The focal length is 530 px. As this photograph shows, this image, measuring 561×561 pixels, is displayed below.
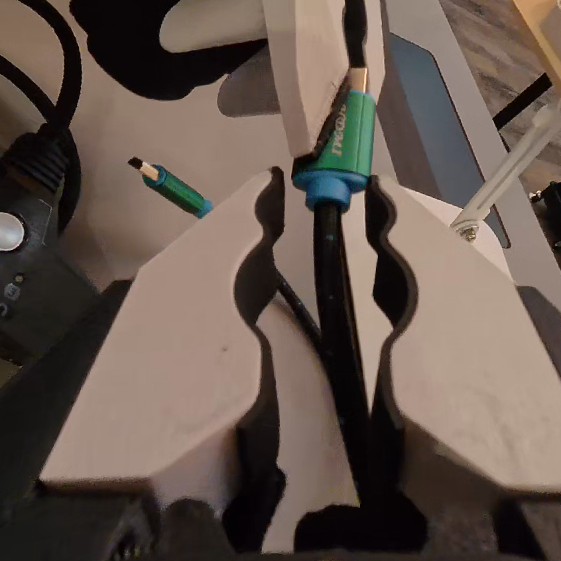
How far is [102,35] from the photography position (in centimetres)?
20.6

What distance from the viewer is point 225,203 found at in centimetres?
11.6

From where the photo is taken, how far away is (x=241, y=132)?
0.345m

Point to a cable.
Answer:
[34, 152]

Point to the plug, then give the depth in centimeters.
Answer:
(343,138), 13.1 centimeters

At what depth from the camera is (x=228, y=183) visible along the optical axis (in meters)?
0.319
